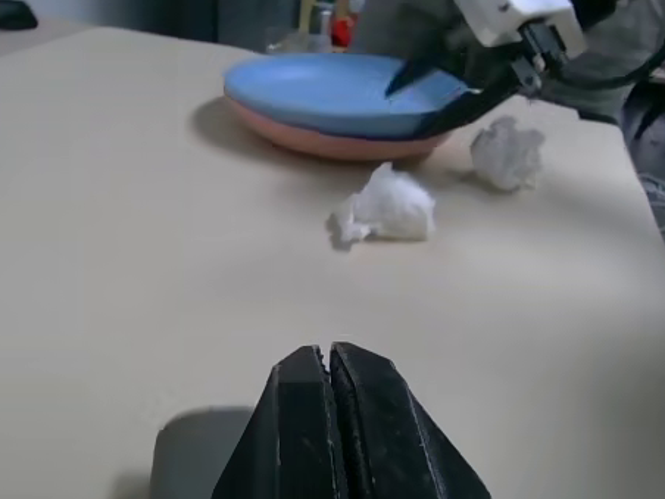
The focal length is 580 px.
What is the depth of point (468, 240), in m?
0.34
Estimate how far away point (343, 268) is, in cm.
30.7
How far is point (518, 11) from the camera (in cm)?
30.0
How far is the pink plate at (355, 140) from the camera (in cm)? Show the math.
Physical size ≈ 13.8 cm
Endpoints: (245, 123), (430, 152)
Size in the image = sqrt((430 - 245)^2 + (152 - 123)^2) = 187 px
Depth = focal length * physical size / size in the image = 580 * 13.8 / 187 = 42.8 cm
